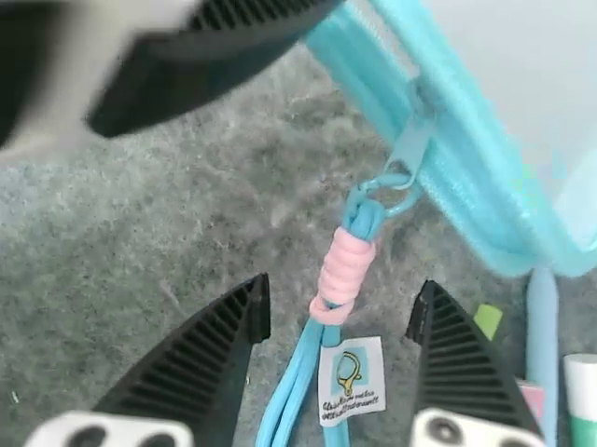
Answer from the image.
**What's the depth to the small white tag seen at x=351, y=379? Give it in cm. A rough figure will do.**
Looks like 17 cm.

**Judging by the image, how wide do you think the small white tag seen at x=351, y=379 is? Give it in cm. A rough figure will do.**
Roughly 3 cm.

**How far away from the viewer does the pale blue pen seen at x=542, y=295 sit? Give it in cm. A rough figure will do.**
Approximately 17 cm.

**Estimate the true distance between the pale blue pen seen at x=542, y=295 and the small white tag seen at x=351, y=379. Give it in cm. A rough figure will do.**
Best guess: 8 cm.

